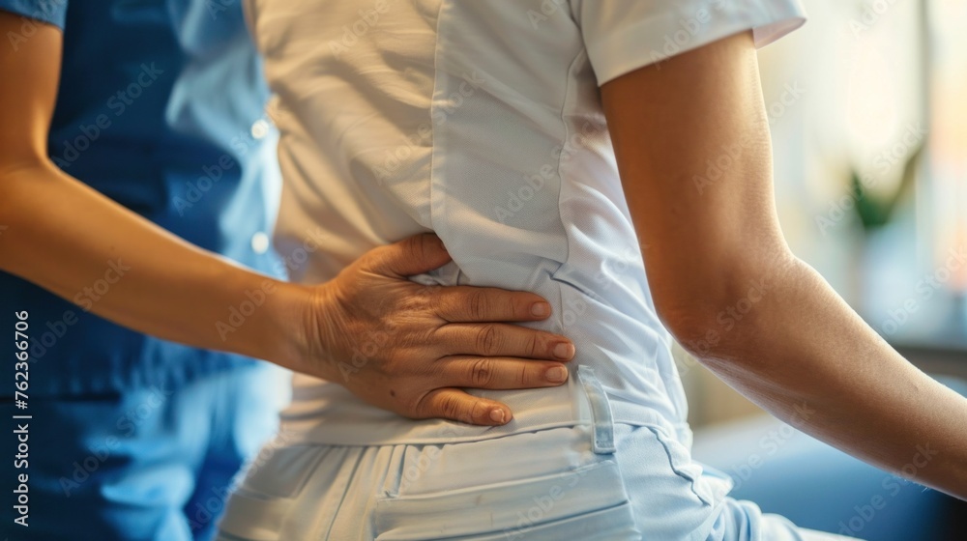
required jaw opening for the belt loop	1.3 cm
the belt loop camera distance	82.6 cm
